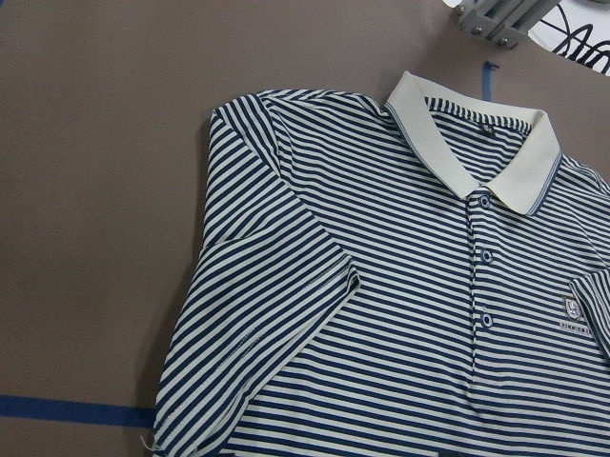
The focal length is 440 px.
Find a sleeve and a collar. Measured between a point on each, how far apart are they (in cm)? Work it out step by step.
Sleeve: at (274, 276), depth ≈ 28.7 cm
Collar: at (521, 185), depth ≈ 39.2 cm
Offset in the image plane ≈ 22.3 cm
Depth offset = 39.2 − 28.7 = 10.5 cm
Distance = √(offset in the image plane² + depth offset²) = √(22.3² + 10.5²) = 24.6 cm
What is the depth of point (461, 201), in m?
0.369
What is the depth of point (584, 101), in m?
0.481
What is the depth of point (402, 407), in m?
0.293
